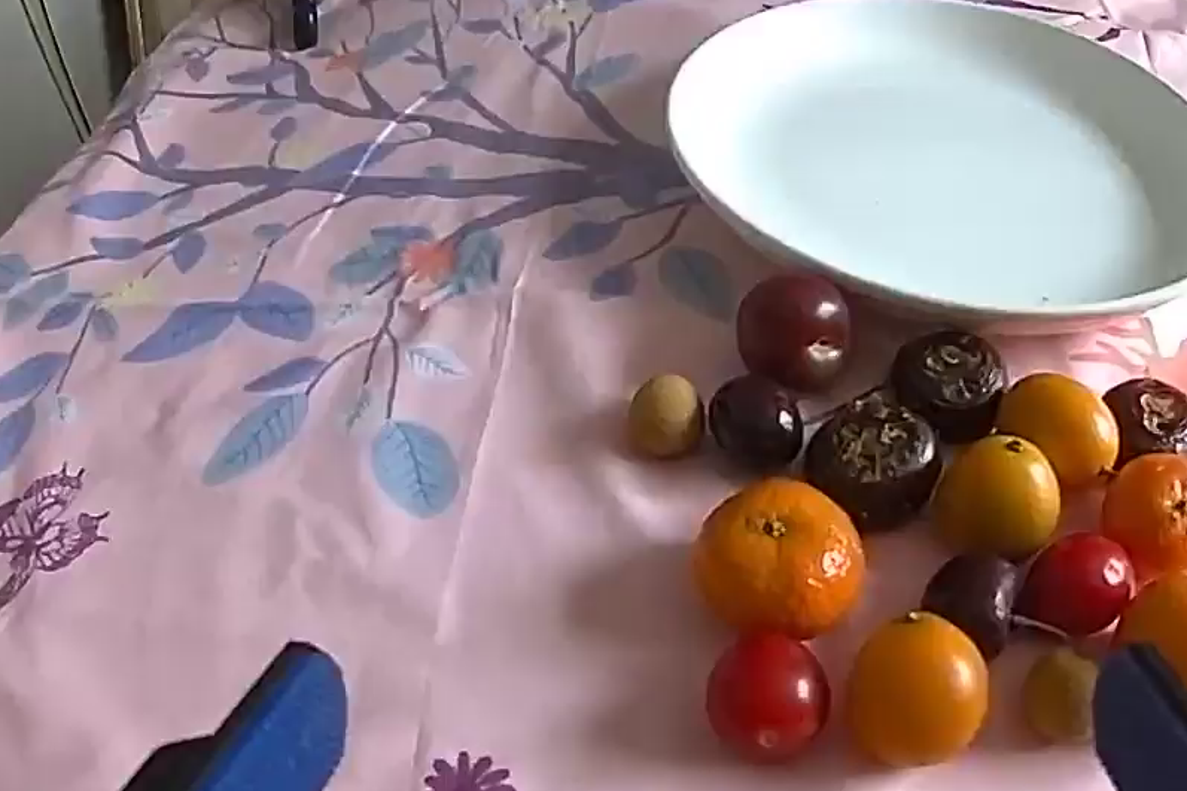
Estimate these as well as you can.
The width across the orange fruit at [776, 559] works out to 1.7 inches.
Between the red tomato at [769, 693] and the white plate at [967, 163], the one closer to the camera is the red tomato.
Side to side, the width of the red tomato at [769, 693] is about 1.2 inches.
